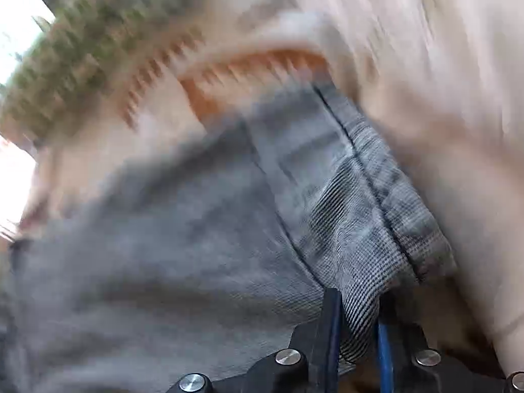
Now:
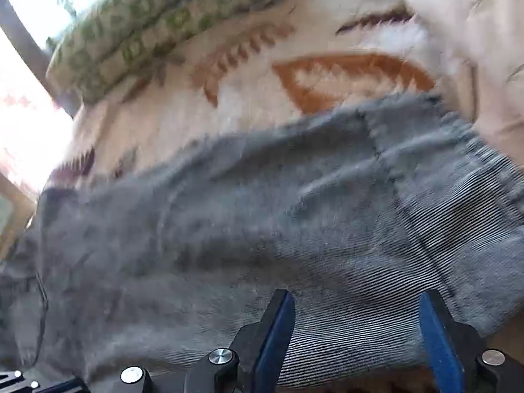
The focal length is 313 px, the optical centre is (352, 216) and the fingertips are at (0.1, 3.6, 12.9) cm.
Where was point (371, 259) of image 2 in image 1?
[249, 276]
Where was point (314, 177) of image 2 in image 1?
[204, 199]
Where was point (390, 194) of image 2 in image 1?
[269, 205]
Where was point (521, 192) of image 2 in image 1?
[388, 181]
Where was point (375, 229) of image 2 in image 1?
[256, 245]
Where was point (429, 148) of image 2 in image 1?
[308, 146]
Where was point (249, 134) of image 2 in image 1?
[153, 159]
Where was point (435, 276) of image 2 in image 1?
[315, 287]
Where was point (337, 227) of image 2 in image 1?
[224, 248]
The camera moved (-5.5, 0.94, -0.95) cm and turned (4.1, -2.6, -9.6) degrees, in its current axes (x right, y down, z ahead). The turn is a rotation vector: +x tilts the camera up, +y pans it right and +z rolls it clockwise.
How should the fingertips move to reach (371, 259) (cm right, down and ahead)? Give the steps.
Match in image 1: (249, 276)
Lens distortion: small
Corrected for the turn = (249, 276) rotated by (-4.1, 2.6, 9.6) degrees = (253, 281)
Shift in x = 253 - 371 = -118 px
Pixels from centre = 253 - 352 = -99 px
Depth = (focal length × move right - pixels from centre × move ahead) / shift = (313 × (-5.5) - (-99) × (-0.95)) / (-118) = (-1721.5 - 94.05) / (-118) = -1815.55 / (-118) = 15.4 cm
Right of the camera = (x - centre x) × depth / focal length = (371 - 352) × 15.4 / 313 = 0.9 cm
Down from the camera = (y - centre y) × depth / focal length = (259 - 216) × 15.4 / 313 = 2.1 cm
Offset = (right, down, depth) - fingertips = (0.9, 2.1, 15.4) - (0.1, 3.6, 12.9) = (0.8, -1.5, 2.5) cm
Between the fingers? no
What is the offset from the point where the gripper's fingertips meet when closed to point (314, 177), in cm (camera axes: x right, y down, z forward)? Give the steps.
Match in image 1: (204, 199)
Lens distortion: too large to triangulate
Depth ≈ 18.2 cm
Right of the camera = (x - centre x) × depth / focal length = (314 - 352) × 18.2 / 313 = -2.2 cm
Down from the camera = (y - centre y) × depth / focal length = (177 - 216) × 18.2 / 313 = -2.3 cm
Offset = (right, down, depth) - fingertips = (-2.2, -2.3, 18.2) - (0.1, 3.6, 12.9) = (-2.3, -5.9, 5.3) cm
Between the fingers? no
